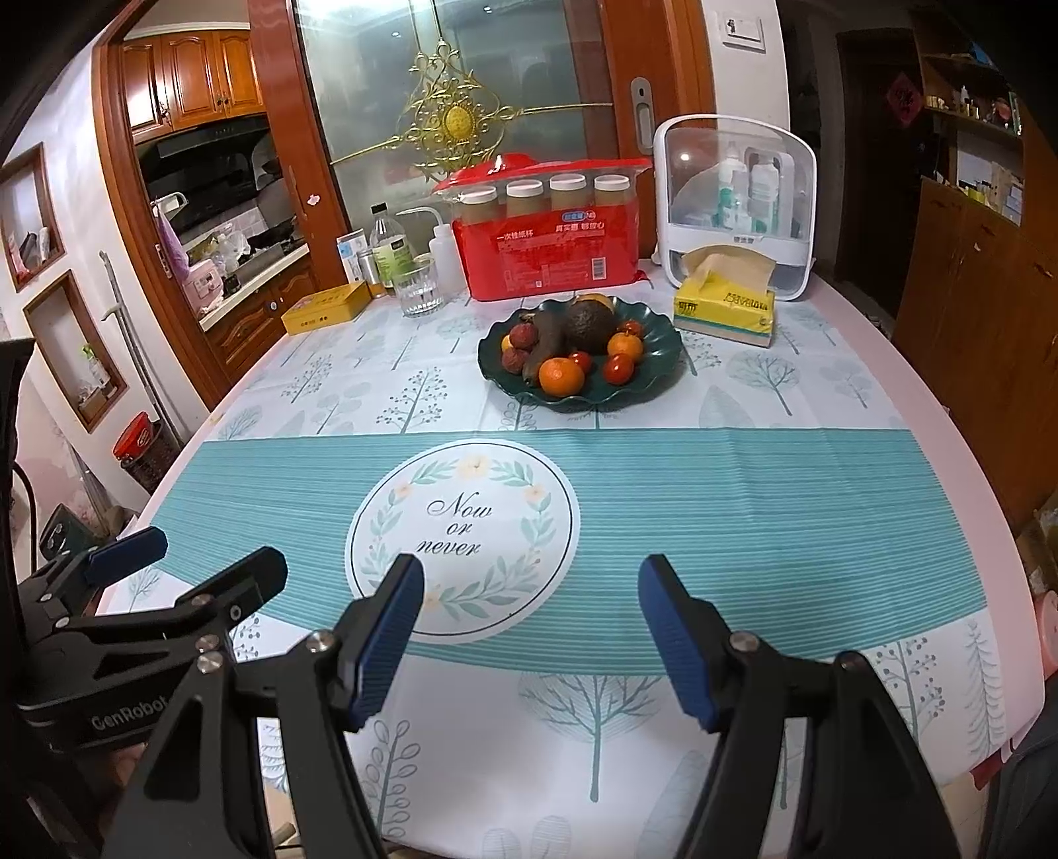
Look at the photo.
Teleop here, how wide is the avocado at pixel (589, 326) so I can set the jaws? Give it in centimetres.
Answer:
5.9 cm.
